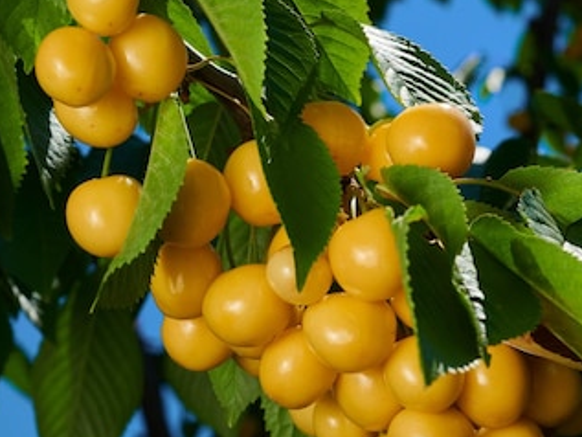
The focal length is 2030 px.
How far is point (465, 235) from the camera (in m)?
0.481
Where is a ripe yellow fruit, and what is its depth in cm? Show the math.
Location: (366, 256)
Edge pixels: (358, 217), (375, 300)
Span in pixels = √((375 − 358)² + (300 − 217)²) = 85 px
Physical span ≈ 2.0 cm
Depth = focal length × physical span / span in pixels = 2030 × 2.0 / 85 = 47.8 cm
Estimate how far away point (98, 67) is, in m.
0.496
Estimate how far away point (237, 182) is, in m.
0.526
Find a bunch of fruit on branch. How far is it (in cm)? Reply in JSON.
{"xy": [346, 322], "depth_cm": 49.6}
